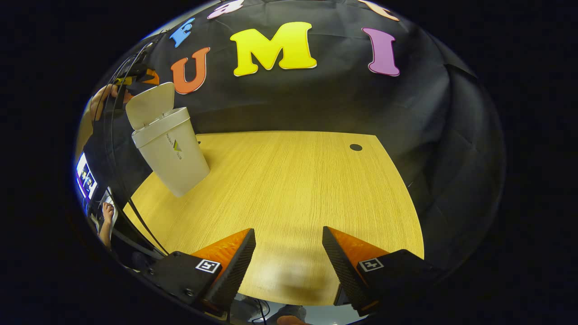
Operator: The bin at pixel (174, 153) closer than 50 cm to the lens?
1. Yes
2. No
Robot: 1
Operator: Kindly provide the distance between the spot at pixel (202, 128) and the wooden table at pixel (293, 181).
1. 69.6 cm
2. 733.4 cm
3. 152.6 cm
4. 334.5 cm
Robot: 1
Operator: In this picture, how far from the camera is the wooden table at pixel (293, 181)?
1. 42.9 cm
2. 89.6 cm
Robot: 1
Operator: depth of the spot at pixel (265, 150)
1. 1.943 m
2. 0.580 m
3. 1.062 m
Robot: 2
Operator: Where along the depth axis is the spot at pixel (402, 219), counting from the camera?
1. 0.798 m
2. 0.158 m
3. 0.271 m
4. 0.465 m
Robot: 3
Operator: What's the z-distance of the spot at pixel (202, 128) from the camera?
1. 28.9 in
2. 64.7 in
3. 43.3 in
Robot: 1
